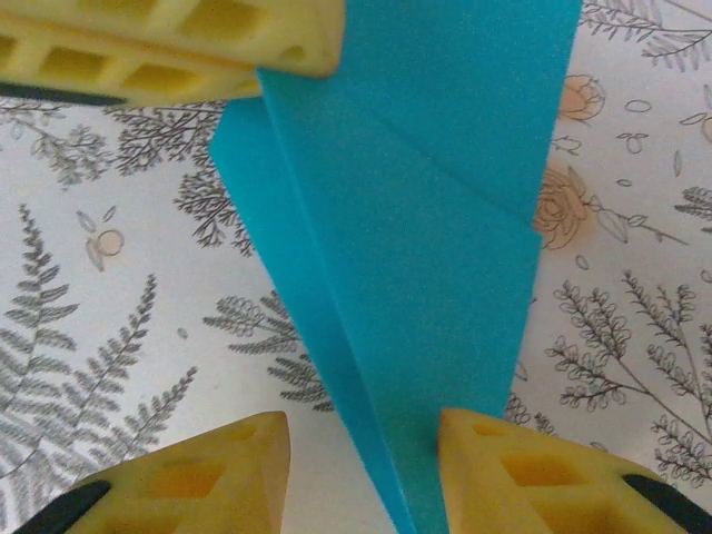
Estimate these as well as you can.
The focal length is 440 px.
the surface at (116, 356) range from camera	11.6 centimetres
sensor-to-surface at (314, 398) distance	11.6 centimetres
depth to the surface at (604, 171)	13.3 centimetres
